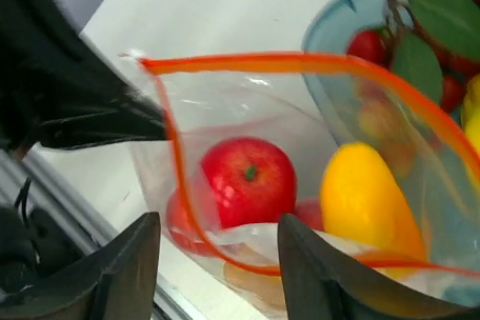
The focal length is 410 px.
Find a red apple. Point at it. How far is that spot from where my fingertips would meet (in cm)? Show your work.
Where the fingertips would meet: pixel (217, 222), depth ≈ 14.9 cm
Red apple: pixel (250, 174), depth ≈ 28.3 cm
Ahead = object depth - fingertip depth = 28.3 - 14.9 = 13.4 cm
Right of the fingertips ≈ 2.1 cm
Down from the fingertips ≈ -1.6 cm
Total distance = √(ahead² + right² + down²) = √(13.4² + 2.1² + (-1.6)²) = 13.7 cm
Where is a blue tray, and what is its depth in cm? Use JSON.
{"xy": [357, 8], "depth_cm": 40.2}
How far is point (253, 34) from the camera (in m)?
0.537
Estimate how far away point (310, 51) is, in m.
0.407
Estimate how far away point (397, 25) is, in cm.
35.9
